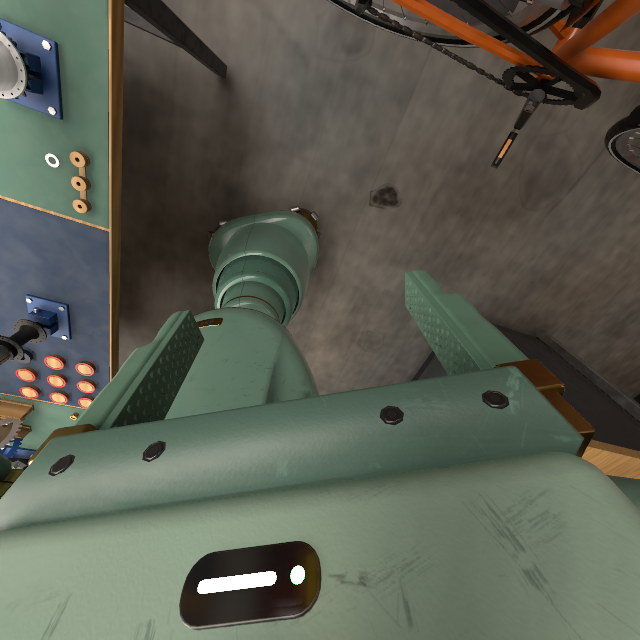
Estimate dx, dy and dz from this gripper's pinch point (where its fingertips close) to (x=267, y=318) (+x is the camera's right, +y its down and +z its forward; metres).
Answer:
(-0.097, 0.004, 0.438)

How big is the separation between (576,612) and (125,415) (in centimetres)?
11.1

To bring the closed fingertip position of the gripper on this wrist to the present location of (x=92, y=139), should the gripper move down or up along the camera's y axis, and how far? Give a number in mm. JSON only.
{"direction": "up", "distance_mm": 298}

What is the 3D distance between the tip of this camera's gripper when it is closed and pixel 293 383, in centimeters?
31.9

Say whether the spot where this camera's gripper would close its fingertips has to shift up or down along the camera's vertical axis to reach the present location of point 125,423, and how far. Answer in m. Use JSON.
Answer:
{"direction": "down", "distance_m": 0.040}

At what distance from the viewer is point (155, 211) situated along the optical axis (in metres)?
1.340

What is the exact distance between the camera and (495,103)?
1186 mm

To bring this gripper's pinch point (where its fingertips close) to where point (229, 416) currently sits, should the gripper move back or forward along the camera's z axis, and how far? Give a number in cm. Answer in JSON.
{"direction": "back", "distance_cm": 8.7}

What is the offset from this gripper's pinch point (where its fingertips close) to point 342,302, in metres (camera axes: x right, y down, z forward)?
(0.139, -0.093, 1.488)

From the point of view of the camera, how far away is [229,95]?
1.131 m

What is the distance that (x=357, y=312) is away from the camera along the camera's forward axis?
1.680m

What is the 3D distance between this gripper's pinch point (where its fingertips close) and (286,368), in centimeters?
33.8

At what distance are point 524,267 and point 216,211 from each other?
1.641 metres

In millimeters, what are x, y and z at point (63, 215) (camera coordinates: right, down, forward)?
(-488, -199, 548)

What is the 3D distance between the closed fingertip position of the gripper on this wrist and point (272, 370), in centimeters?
32.1

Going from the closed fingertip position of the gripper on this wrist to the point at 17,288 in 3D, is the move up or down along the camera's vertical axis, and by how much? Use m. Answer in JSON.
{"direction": "up", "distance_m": 0.061}

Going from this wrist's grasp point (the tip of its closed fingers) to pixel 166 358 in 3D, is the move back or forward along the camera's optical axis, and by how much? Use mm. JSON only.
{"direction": "back", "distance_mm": 31}

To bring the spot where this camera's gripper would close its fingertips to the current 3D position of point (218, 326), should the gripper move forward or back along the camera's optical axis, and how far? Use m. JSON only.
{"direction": "forward", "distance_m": 0.398}

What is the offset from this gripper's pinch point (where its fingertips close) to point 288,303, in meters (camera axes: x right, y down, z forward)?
(-0.088, -0.045, 0.748)

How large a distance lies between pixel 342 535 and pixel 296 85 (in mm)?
1443
